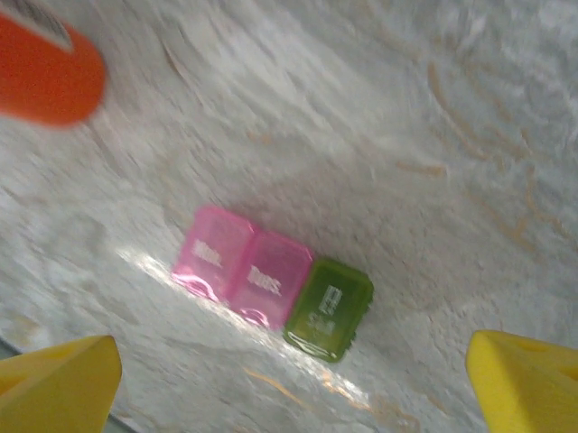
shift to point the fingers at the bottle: 104 millimetres left, then 64 millimetres up
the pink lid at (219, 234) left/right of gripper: left
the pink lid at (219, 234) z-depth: 160 millimetres
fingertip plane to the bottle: 96 millimetres
